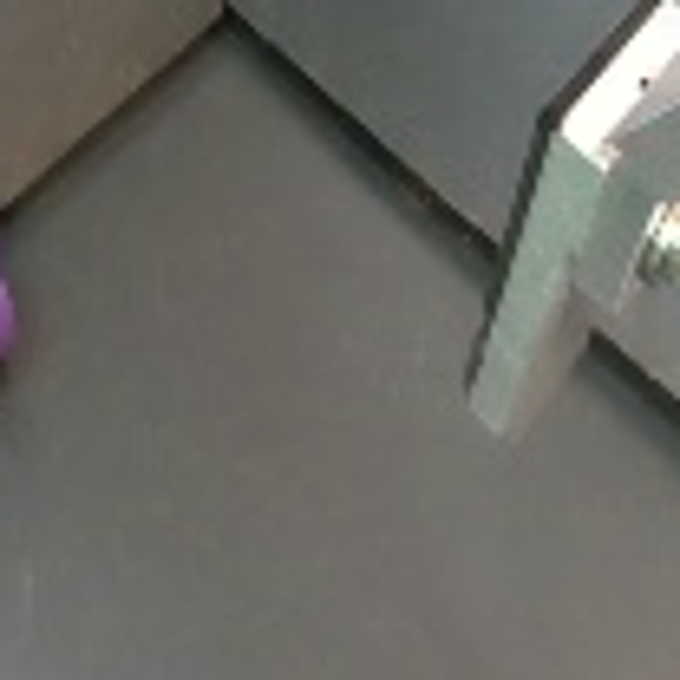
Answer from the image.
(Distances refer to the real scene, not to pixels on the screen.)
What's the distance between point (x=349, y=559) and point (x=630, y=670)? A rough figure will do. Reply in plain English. Best guess: 83 mm.
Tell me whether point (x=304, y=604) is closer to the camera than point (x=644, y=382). yes
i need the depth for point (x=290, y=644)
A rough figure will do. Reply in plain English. The camera is 298 mm from point (x=290, y=644).
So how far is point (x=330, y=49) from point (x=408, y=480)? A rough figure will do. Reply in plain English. ~131 mm
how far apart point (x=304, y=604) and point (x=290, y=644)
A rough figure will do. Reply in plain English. 10 mm
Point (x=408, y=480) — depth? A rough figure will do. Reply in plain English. It's about 327 mm away.
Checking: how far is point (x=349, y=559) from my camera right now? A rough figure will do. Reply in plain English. Somewhere near 312 mm.
